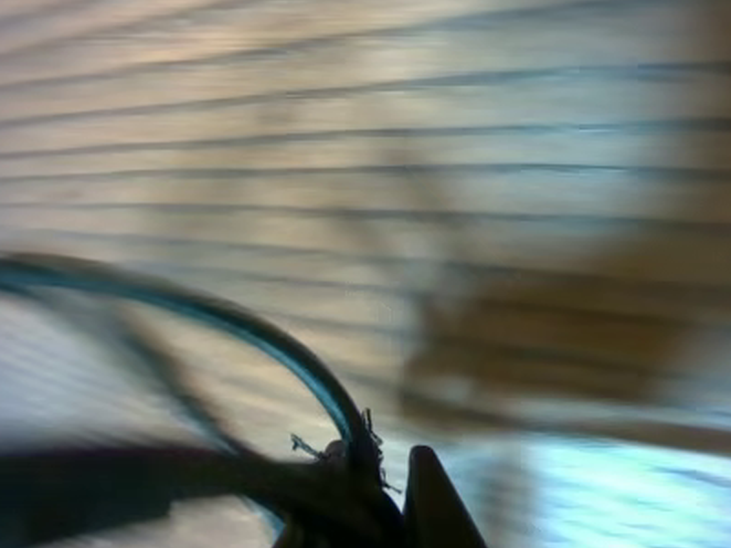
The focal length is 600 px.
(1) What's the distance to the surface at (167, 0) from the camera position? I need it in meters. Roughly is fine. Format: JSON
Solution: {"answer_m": 0.11}
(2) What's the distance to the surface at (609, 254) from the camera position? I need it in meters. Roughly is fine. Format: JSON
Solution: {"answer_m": 0.09}
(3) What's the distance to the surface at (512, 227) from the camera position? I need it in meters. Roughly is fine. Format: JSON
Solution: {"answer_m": 0.09}
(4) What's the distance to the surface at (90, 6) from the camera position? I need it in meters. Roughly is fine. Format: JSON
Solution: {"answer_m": 0.12}
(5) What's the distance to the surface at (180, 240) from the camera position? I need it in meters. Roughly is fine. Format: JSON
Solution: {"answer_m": 0.13}
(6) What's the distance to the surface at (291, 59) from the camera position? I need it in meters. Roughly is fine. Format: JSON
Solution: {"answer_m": 0.10}
